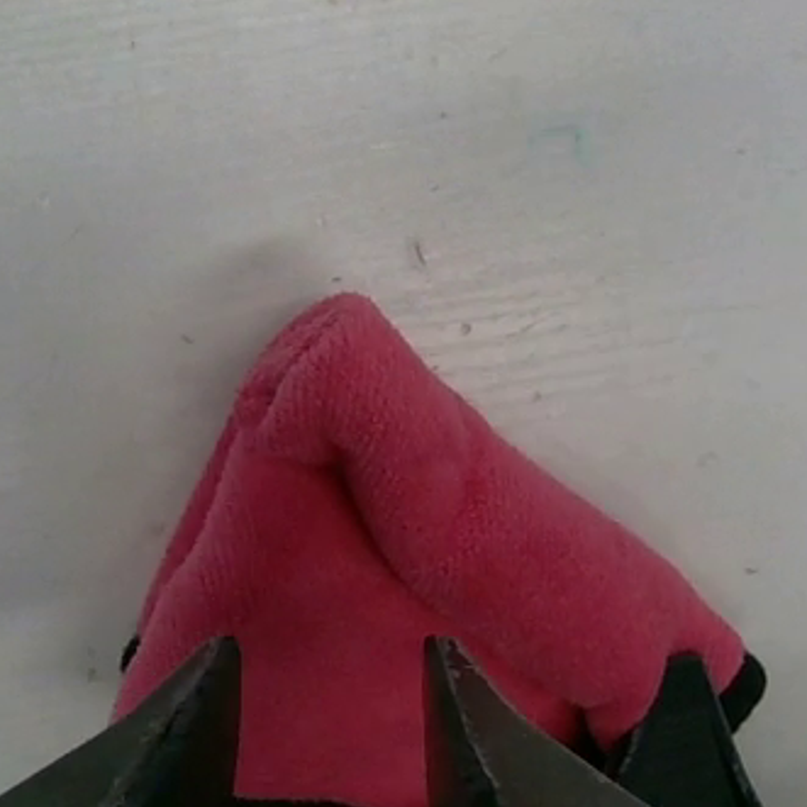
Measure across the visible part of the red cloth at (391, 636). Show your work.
Actual size: about 9.1 cm
Endpoints: (250, 798), (539, 468)
Size in the image = sqrt((539 - 250)^2 + (798 - 468)^2) = 439 px
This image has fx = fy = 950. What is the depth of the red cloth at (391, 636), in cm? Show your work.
Distance = focal length * actual size / size in the image = 950 * 9.1 / 439 = 19.7 cm
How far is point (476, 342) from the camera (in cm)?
20.5
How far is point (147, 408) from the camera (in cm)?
19.0
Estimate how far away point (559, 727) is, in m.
0.223
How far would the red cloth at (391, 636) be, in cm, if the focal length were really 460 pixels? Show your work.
Distance = focal length * actual size / size in the image = 460 * 9.1 / 439 = 9.5 cm
